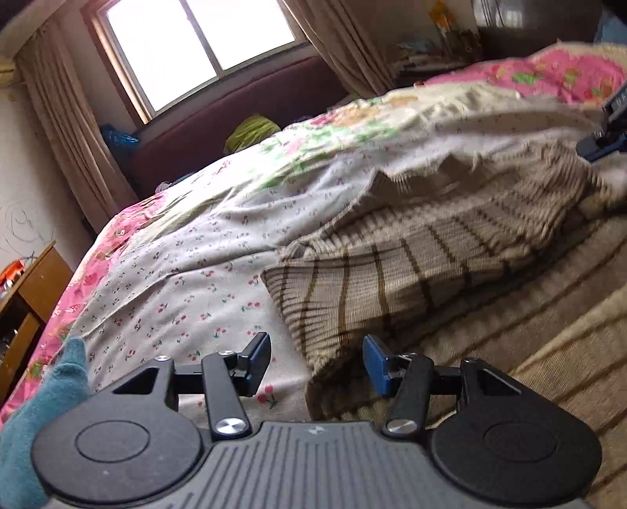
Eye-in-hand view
With the spot at x=272, y=411 set to zero depth, the spot at x=328, y=200 sits at 18.0 cm.
In this image, the depth of the spot at x=473, y=236 is roughly 20.3 cm.
The range offset of the spot at x=392, y=236 beyond the spot at x=426, y=326 is 6.7 cm.
